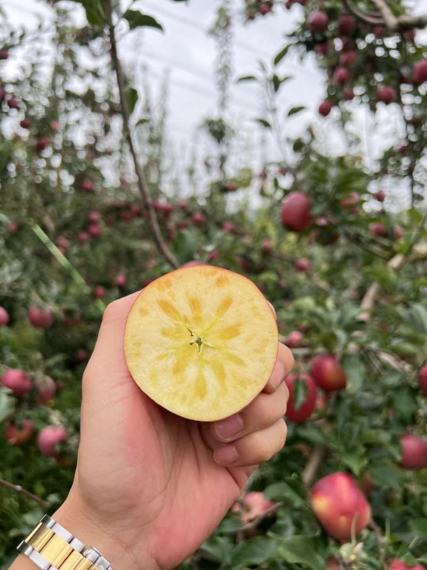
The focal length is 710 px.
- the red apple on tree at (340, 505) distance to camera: 77.8 cm
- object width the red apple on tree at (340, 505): 7.3 cm
